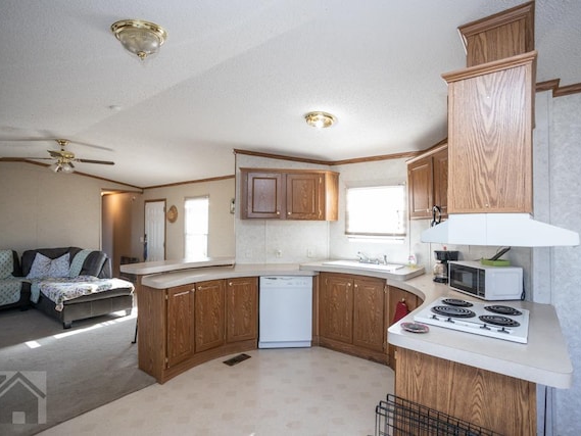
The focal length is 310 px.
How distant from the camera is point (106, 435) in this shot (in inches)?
85.5

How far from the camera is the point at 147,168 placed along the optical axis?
5.91m

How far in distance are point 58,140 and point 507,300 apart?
5254 mm

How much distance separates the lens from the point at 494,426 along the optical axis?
1.32 m

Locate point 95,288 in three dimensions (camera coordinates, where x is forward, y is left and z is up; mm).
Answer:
(4626, 2843, -1028)

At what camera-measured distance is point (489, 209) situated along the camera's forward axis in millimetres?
1457

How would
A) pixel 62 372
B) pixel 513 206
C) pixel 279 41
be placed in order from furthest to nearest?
pixel 62 372 > pixel 279 41 > pixel 513 206

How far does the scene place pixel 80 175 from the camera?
6.89m

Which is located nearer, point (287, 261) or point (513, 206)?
point (513, 206)

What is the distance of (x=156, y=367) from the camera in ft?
9.54

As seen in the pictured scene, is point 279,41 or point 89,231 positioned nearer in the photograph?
point 279,41

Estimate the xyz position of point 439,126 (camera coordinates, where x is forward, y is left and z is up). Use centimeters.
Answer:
(286, -140, 86)

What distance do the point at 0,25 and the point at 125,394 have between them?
2.71 m

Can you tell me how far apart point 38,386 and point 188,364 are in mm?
1288

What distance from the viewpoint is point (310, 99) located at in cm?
246

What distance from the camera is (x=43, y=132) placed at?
3838 millimetres

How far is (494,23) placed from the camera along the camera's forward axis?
143 cm

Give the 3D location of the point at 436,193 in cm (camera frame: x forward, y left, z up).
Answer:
(287, -137, 23)

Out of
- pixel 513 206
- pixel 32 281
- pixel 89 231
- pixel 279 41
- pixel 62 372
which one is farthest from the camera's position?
pixel 89 231

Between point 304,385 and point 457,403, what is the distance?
166cm

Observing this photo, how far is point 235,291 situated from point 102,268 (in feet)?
11.7

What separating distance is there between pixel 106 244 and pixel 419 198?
8.64 m

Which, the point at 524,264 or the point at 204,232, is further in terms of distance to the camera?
the point at 204,232
